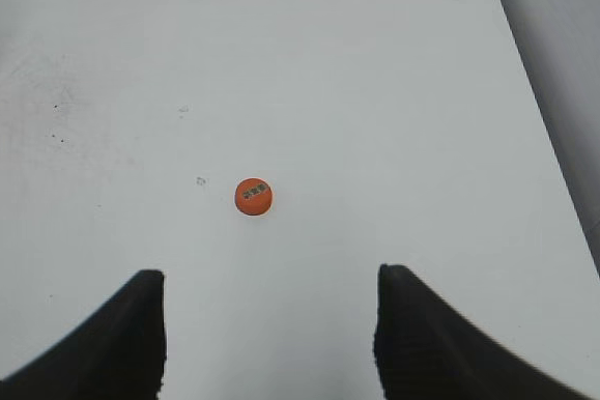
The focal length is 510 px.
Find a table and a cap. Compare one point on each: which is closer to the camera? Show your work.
Table: at (380, 126), depth ≈ 46.8 cm
Cap: at (254, 195), depth ≈ 39.5 cm
Comparison: 39.5 < 46.8
Closer to the camera: cap
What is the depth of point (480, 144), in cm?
46.5
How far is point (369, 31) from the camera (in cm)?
55.1
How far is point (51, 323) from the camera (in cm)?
33.3
